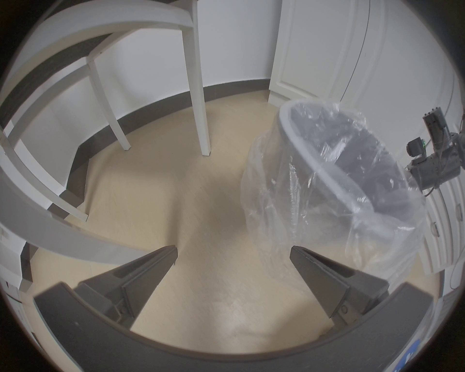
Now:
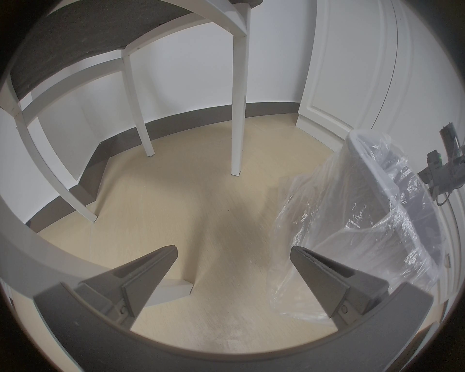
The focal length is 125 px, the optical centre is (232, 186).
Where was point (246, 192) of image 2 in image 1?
[216, 169]
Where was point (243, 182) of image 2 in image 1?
[213, 161]
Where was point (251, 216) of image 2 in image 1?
[222, 190]
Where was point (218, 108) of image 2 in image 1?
[186, 94]
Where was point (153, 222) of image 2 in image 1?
[137, 208]
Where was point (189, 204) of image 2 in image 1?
[166, 187]
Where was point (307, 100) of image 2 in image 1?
[276, 76]
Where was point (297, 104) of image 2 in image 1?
[268, 80]
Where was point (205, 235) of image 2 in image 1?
[183, 212]
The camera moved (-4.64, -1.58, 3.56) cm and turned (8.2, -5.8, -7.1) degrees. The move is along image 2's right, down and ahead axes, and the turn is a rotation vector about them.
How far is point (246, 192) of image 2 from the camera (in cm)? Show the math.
Same point in image 1: (216, 169)
Lens distortion: small
Corrected for the turn = (216, 169) rotated by (-8.2, 5.8, 7.1) degrees = (230, 186)
Disparity in x = 230 - 246 = -16 px
Pixels from centre = 230 - 232 = -2 px
Depth = (focal length * move right - pixels from centre * move ahead) / disparity = (125 * (-4.64) - (-2) * 3.56) / (-16) = (-580 - (-7.12)) / (-16) = -572.88 / (-16) = 35.8 cm
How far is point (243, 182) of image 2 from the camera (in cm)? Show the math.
Same point in image 1: (213, 161)
Lens distortion: small
Corrected for the turn = (213, 161) rotated by (-8.2, 5.8, 7.1) degrees = (228, 178)
Disparity in x = 228 - 243 = -15 px
Pixels from centre = 228 - 232 = -4 px
Depth = (focal length * move right - pixels from centre * move ahead) / disparity = (125 * (-4.64) - (-4) * 3.56) / (-15) = (-580 - (-14.24)) / (-15) = -565.76 / (-15) = 37.7 cm
